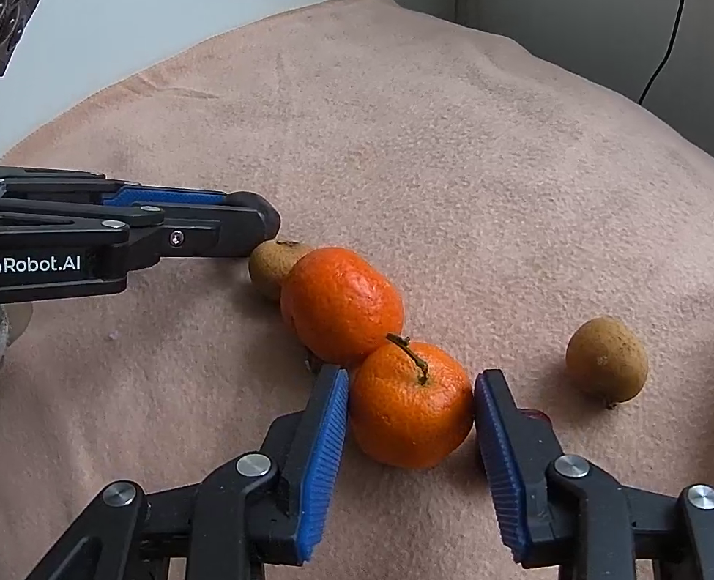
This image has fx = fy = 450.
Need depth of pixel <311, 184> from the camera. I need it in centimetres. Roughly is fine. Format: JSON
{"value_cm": 22}
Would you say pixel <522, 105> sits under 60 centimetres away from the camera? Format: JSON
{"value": true}
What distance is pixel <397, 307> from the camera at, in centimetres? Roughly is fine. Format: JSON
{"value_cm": 14}
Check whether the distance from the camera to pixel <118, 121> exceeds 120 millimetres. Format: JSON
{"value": true}
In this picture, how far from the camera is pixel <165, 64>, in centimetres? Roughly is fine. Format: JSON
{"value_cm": 31}
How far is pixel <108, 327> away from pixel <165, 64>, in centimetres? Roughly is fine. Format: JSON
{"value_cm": 24}
